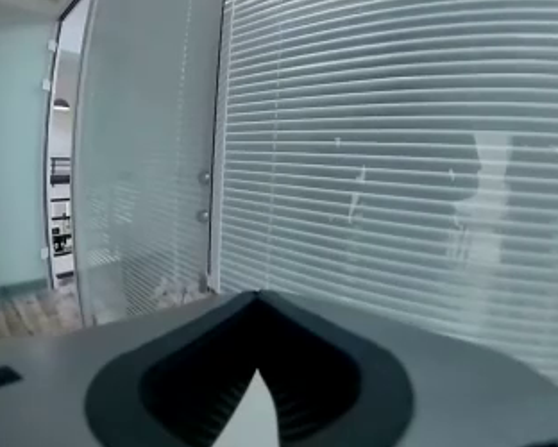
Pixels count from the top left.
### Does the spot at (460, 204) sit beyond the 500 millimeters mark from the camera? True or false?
False

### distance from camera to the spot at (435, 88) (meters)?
Roughly 0.368 meters.

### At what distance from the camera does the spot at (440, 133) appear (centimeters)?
It's about 38.2 centimeters away.

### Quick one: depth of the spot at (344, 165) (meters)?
Maybe 0.481 meters.

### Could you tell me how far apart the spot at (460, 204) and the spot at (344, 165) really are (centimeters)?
Roughly 21.1 centimeters.

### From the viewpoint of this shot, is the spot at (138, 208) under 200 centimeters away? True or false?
True

